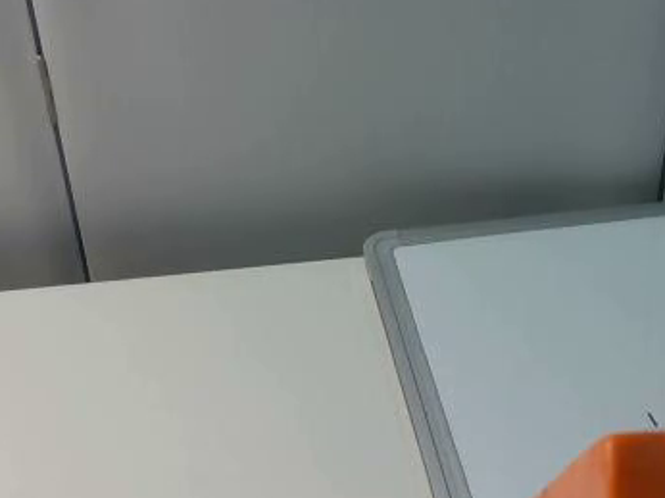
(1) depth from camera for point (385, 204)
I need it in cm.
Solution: 81.5 cm
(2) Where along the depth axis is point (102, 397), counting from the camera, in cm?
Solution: 67.0 cm
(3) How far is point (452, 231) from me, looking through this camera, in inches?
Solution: 30.7 in
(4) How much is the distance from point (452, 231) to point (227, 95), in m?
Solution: 0.171 m
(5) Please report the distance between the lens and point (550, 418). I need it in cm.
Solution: 62.1 cm
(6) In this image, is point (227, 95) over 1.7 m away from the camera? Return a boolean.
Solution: False
